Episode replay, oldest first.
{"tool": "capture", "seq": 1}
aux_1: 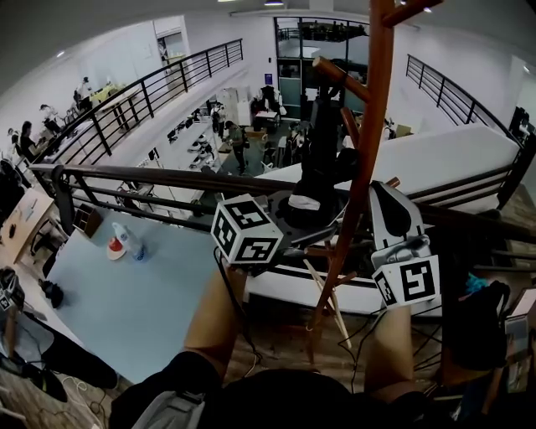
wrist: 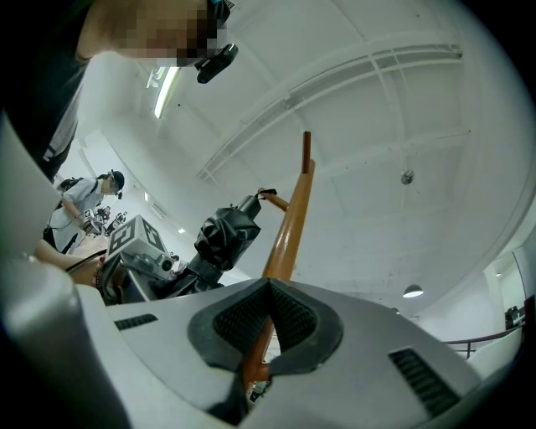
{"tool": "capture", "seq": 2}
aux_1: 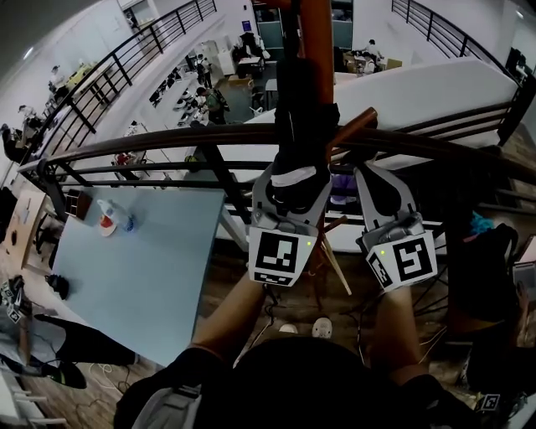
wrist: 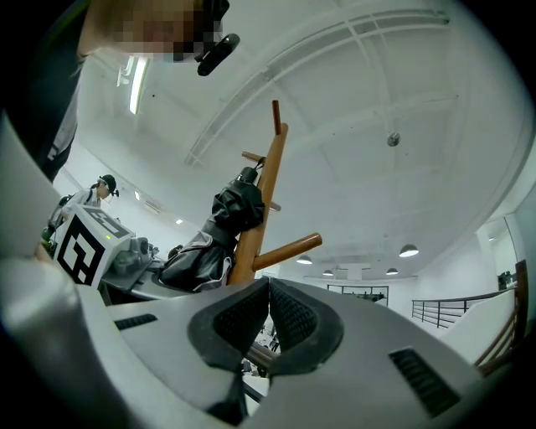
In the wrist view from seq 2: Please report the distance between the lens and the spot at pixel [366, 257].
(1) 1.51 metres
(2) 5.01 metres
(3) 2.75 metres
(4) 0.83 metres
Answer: 2
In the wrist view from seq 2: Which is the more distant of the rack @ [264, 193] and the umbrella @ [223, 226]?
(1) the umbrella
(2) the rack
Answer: 2
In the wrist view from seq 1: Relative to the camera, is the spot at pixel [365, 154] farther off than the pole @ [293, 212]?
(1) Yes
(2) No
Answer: 1
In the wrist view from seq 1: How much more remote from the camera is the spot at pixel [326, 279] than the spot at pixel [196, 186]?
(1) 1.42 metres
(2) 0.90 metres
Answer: 1
